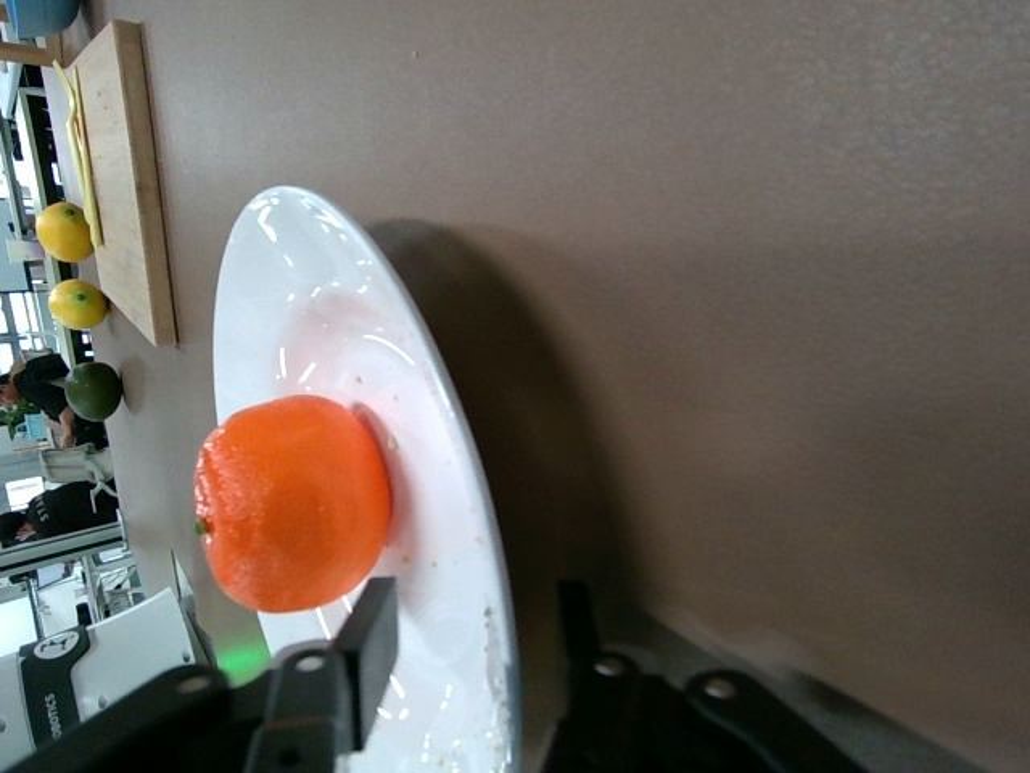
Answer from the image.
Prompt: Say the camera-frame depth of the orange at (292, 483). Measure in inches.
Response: 7.5

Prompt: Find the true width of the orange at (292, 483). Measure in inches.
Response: 2.5

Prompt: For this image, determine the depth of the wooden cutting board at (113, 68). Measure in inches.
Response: 18.0

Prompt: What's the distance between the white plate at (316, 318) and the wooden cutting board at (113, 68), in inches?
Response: 15.3

